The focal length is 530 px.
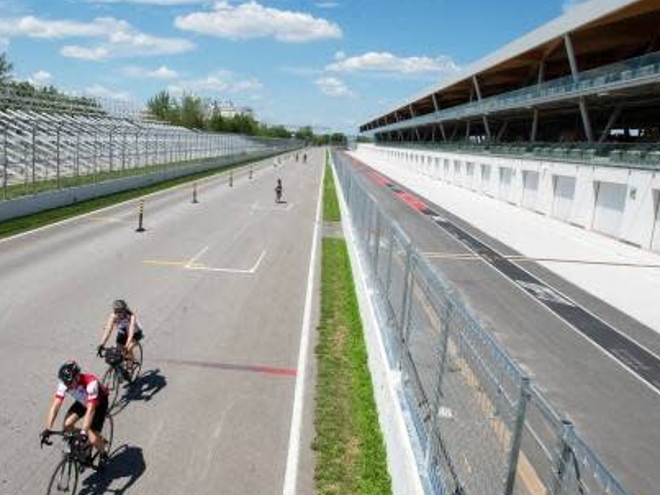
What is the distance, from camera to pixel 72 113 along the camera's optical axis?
5357 centimetres

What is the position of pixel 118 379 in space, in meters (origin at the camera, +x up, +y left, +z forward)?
(-1.92, 3.09, 7.62)

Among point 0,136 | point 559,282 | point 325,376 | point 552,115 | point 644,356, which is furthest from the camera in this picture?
point 552,115

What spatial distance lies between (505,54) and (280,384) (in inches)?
1764

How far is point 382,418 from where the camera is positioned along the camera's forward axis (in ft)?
22.6

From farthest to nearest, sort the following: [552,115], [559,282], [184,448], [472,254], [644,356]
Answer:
[552,115] → [472,254] → [559,282] → [644,356] → [184,448]

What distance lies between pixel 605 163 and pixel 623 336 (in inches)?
629

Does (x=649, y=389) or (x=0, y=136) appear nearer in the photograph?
(x=649, y=389)

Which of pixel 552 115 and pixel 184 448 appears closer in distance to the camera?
pixel 184 448

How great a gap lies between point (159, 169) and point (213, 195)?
447 inches

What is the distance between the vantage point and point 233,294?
41.3ft

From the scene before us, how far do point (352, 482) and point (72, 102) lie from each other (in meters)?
60.6

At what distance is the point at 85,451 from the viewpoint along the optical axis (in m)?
5.54

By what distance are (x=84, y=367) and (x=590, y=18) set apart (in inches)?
1325

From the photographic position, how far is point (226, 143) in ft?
240

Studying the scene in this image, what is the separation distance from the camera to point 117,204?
1060 inches

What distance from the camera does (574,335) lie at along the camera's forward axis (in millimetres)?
11744

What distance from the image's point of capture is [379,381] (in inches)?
295

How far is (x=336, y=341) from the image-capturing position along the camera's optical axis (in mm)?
9955

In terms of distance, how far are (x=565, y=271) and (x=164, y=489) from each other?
51.5ft

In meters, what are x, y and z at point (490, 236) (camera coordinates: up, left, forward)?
(0.49, -7.16, 23.91)

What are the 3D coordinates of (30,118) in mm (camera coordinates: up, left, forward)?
(9631, 22462, 38423)

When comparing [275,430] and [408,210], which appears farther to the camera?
[408,210]
